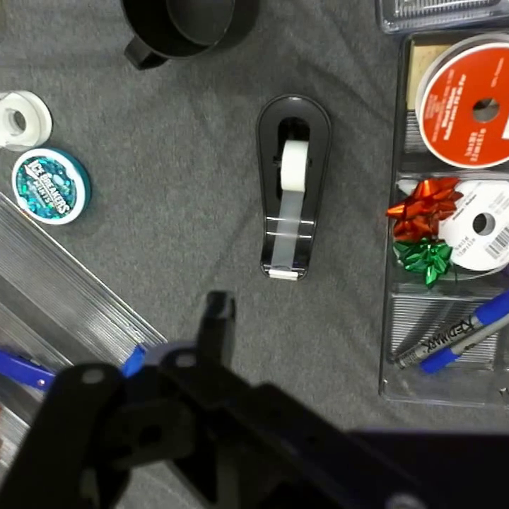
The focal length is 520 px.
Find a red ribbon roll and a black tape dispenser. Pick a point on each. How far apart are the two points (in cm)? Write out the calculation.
Red ribbon roll: at (482, 131), depth: about 40.7 cm
Black tape dispenser: at (294, 186), depth: about 43.9 cm
Difference in the image plane: about 15.2 cm
Depth difference = 43.9 - 40.7 = 3.2 cm
Straight-line distance = sqrt(difference in the image plane^2 + depth difference^2) = sqrt(15.2^2 + 3.2^2) = 15.5 cm
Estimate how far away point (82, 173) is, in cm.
52.5
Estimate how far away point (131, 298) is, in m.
0.584
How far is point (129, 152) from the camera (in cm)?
51.7
